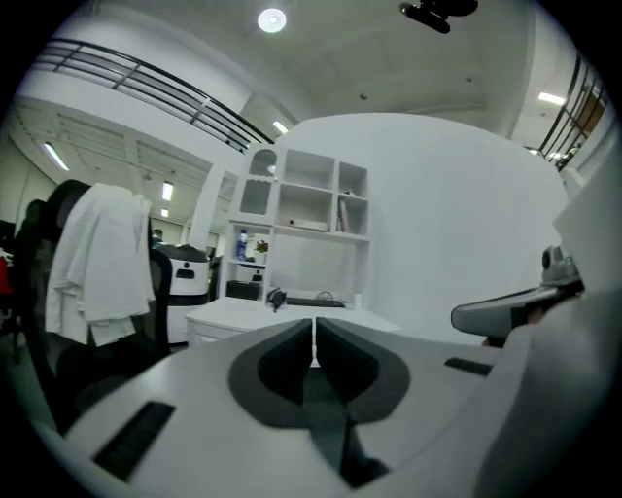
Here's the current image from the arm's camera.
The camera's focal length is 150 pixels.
Of the point at <270, 263> and the point at <205, 253>, which one is farther from the camera? Tell me briefly. The point at <205, 253>, I'd say.
In the actual world, the point at <396, 297> is how far from the point at <249, 280>? Answer in m. Tell me briefly. It comes to 1.447m.
How far does the point at <221, 309> lie from the point of view of this shot? Answer in m. Tell me briefly. About 0.632m.
How far off is the point at <249, 280> from whoever took this picture? Answer in m. Tell me briefly. Close to 1.524m.
